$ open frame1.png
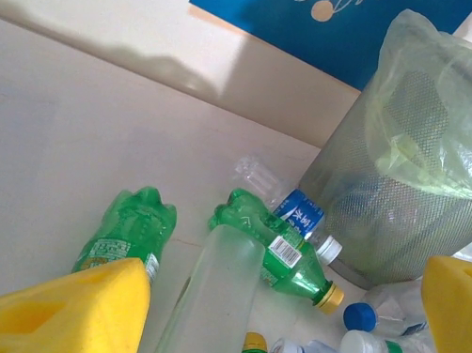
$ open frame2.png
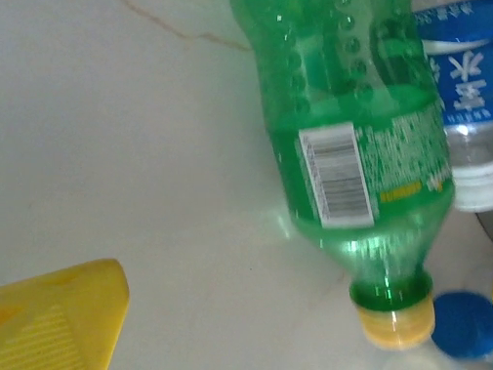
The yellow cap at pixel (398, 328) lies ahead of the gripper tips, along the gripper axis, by 3cm.
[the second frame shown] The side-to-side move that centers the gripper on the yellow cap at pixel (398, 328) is 3cm to the right.
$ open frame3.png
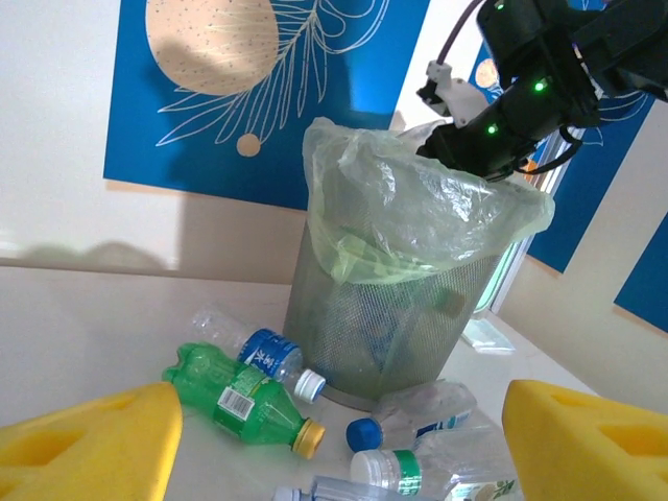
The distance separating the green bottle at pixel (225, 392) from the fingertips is 30cm.
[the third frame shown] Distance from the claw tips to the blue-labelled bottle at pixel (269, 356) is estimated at 34cm.
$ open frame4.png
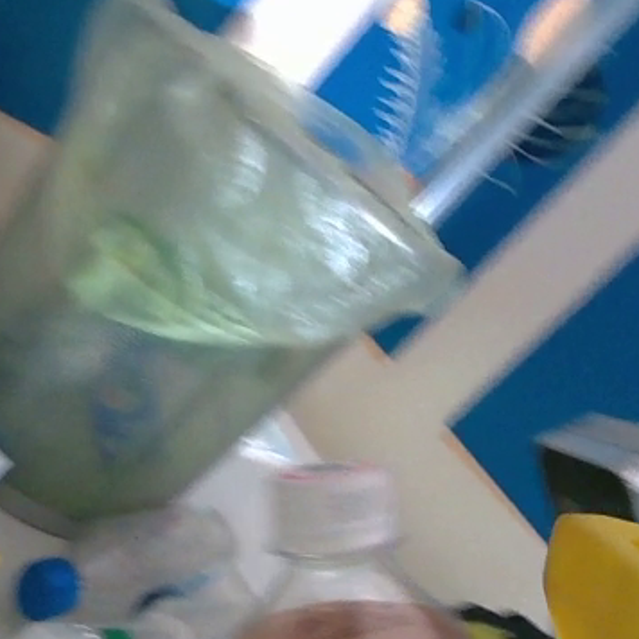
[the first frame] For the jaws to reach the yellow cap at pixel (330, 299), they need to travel 5cm to the right, 23cm down and 20cm forward.
